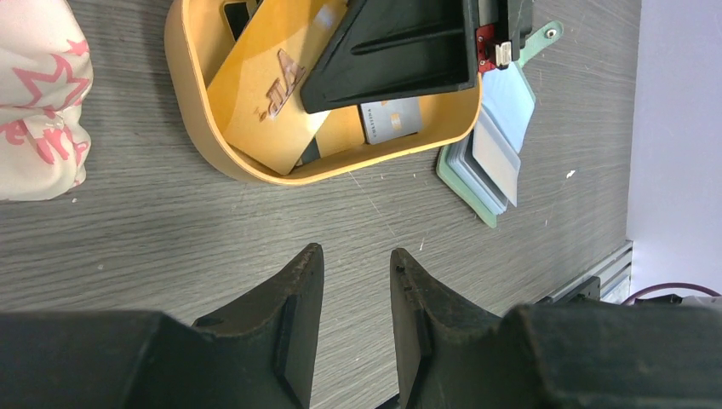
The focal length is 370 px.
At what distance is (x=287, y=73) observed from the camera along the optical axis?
174mm

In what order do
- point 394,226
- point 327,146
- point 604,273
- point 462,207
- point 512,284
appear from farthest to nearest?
point 604,273
point 512,284
point 462,207
point 394,226
point 327,146

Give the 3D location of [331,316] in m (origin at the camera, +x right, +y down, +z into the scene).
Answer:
(-0.019, 0.072, 0.243)

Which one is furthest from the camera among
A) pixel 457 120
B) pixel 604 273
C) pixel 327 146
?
pixel 604 273

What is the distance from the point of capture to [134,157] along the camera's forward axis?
0.530ft

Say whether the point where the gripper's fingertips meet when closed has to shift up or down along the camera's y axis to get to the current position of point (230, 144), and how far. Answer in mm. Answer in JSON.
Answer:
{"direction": "up", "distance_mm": 48}

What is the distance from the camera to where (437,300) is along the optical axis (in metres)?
0.086

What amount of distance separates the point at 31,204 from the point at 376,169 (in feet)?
0.600

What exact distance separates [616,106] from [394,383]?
0.572 meters

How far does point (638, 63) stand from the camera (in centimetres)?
64.2

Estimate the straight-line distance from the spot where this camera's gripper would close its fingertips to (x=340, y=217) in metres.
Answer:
0.092

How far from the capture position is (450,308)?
0.079m

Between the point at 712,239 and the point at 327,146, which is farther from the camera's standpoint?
the point at 712,239

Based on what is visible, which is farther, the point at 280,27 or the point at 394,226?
the point at 394,226

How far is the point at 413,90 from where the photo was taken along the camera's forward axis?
0.167 m

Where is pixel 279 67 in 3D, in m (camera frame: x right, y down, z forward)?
(-0.038, -0.065, 0.172)

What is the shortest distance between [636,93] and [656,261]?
12.42 inches

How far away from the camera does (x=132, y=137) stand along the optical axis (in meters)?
0.161

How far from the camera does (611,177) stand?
0.601 m

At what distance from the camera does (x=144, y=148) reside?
164 mm

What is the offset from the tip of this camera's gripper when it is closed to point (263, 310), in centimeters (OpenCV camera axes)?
(-1.9, 0.5, -6.9)

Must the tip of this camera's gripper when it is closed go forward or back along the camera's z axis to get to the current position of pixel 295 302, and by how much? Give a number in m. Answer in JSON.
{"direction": "back", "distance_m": 0.064}

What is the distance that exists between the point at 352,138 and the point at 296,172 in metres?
0.050

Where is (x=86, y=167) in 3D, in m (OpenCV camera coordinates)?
(-0.114, -0.016, 0.151)

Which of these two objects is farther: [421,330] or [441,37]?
[441,37]

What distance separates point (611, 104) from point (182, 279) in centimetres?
64.8

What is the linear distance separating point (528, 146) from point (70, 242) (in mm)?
402
